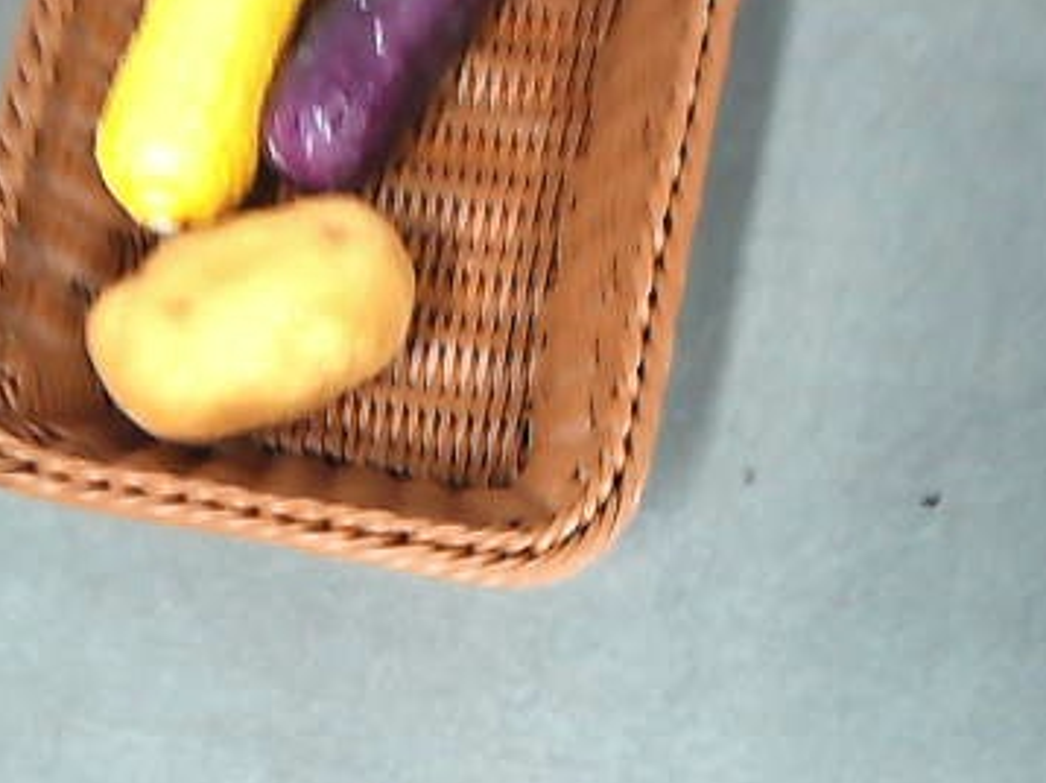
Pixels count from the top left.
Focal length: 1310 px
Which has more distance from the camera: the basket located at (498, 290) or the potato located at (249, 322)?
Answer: The basket is the more distant one.
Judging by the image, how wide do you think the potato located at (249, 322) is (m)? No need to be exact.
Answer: About 0.06 m, judging by the image.
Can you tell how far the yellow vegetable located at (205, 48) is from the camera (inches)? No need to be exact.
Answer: 15 in from the camera.
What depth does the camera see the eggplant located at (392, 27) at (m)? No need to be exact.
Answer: 0.37 m from the camera.
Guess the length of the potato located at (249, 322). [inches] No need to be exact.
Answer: Around 4 in, longest side.
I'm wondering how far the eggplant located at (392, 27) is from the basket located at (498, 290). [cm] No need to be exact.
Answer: It's about 8 cm.
